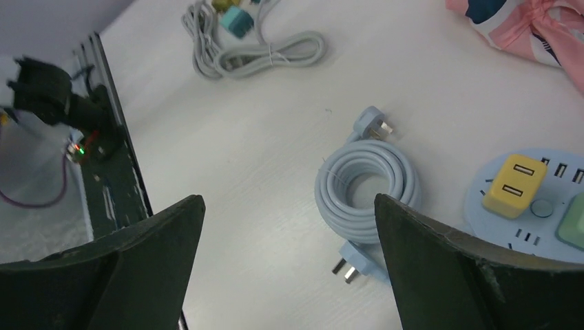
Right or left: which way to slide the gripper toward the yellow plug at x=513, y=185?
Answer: right
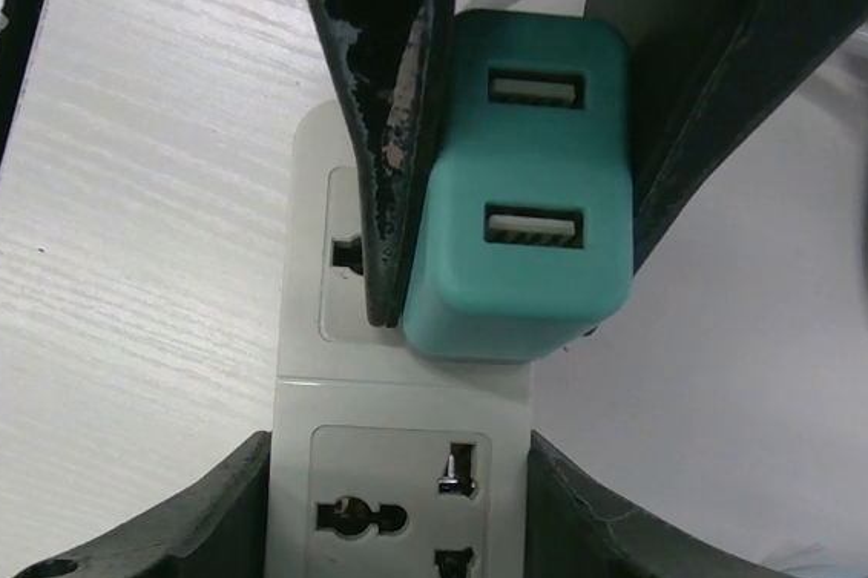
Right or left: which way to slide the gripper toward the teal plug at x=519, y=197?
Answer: right
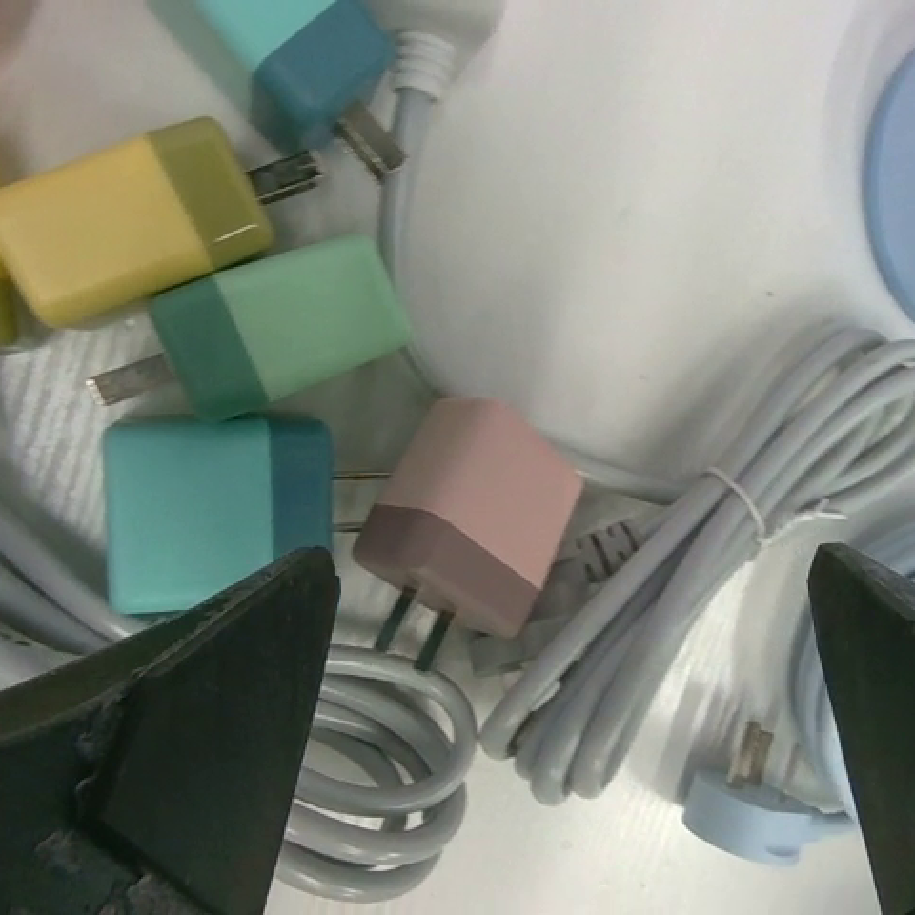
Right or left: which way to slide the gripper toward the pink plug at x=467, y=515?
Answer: left
